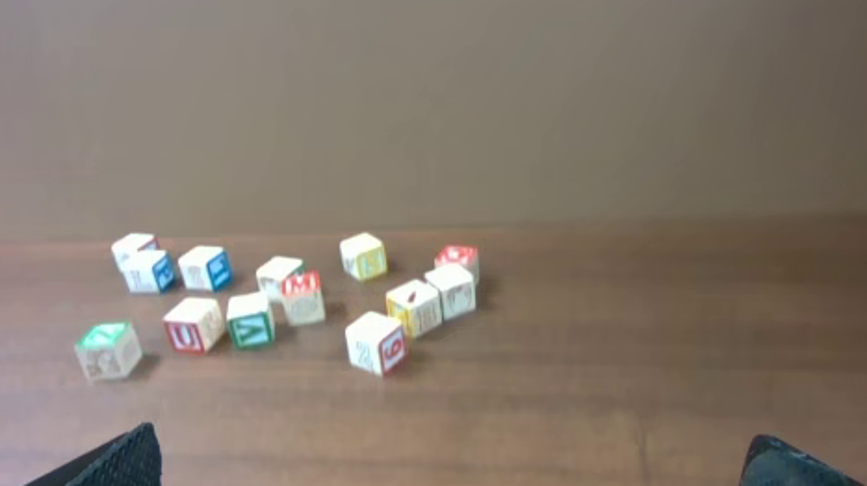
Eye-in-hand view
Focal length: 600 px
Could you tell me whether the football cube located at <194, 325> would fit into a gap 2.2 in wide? yes
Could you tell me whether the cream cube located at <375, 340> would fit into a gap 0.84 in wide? no
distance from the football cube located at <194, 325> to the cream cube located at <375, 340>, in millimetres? 150 mm
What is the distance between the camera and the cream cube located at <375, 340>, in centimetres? 41.2 cm
